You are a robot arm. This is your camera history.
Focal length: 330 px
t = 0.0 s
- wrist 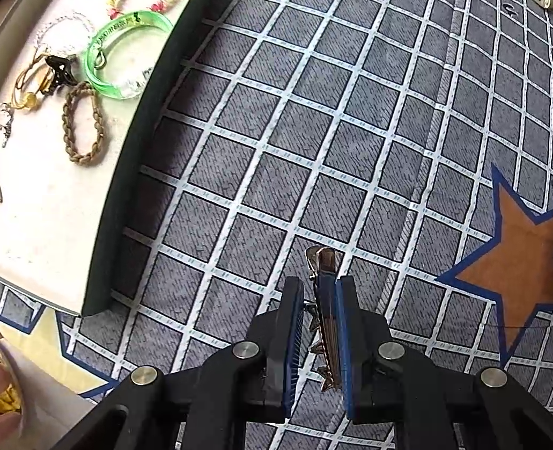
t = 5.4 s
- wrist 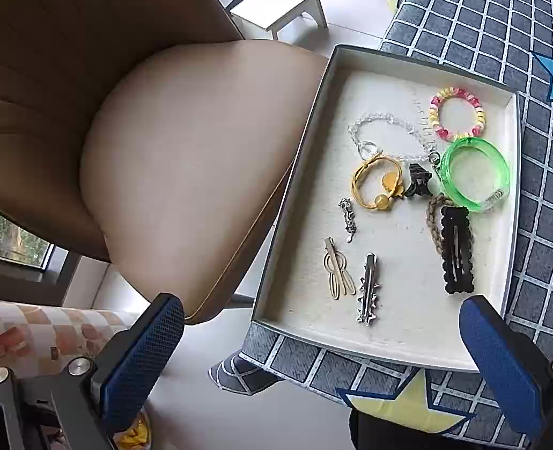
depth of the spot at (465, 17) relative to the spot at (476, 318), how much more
The spot at (465, 17) is more remote from the camera than the spot at (476, 318) by 24.2 cm.
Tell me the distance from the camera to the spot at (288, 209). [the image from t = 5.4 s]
From where the picture was taken, the spot at (288, 209) is about 29.6 cm away.
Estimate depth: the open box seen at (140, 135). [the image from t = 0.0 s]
The open box seen at (140, 135) lies at roughly 19.9 cm from the camera.
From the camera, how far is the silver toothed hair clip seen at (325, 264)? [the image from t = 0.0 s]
The distance from the camera to the silver toothed hair clip seen at (325, 264) is 12.7 cm.
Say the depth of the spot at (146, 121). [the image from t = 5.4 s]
Seen from the camera, the spot at (146, 121) lies at a depth of 53.8 cm.
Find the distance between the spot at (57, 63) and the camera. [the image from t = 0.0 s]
From the lens, the spot at (57, 63) is about 19.6 cm away.
